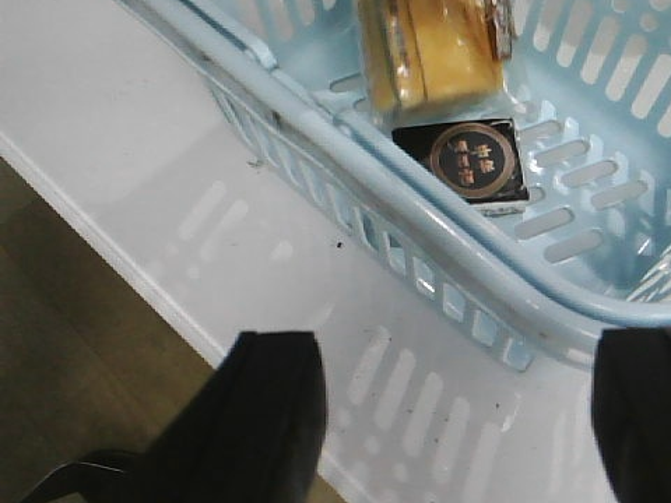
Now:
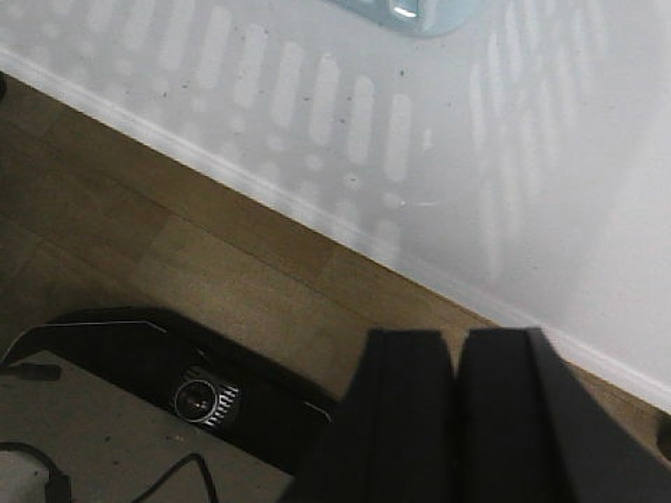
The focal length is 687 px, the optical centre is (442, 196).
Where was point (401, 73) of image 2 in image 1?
[496, 404]
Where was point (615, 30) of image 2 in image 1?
out of view
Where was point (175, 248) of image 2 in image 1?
hidden
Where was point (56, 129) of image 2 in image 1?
hidden
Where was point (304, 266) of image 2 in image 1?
hidden
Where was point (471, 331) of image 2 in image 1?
on the gripper
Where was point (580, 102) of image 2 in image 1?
hidden
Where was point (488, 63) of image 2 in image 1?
[576, 413]
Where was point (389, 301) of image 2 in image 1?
out of view
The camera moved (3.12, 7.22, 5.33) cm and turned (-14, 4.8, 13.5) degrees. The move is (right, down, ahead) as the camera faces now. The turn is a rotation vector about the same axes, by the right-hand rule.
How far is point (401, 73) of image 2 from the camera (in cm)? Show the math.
Same point in image 1: (496, 404)
Lens distortion: small
Corrected for the turn = (496, 404) rotated by (14, -4.8, -13.5) degrees = (463, 220)
Shift in y = 220 - 73 = 147 px
Pixels from centre = 220 - 196 = 24 px
Depth = (focal length · move down - pixels from centre · move ahead) / shift = (687 · 7.22 - 24 · 5.33) / 147 = (4960.14 - 127.92) / 147 = 4832.22 / 147 = 32.9 cm
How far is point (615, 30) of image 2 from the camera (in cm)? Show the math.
Same point in image 1: out of view, so can't triangulate
Estimated depth ≈ 34.2 cm
